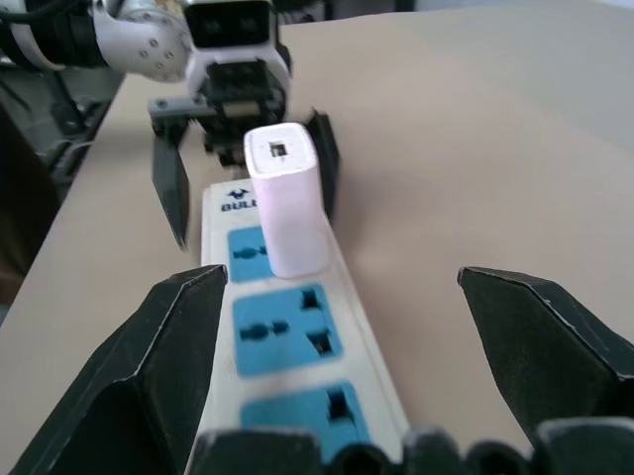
What's the minimum gripper opening that fits around the white charger? approximately 0.025 metres
Longest side of the white charger — how long? approximately 0.062 metres
From the camera, how far is the white charger? approximately 0.141 metres
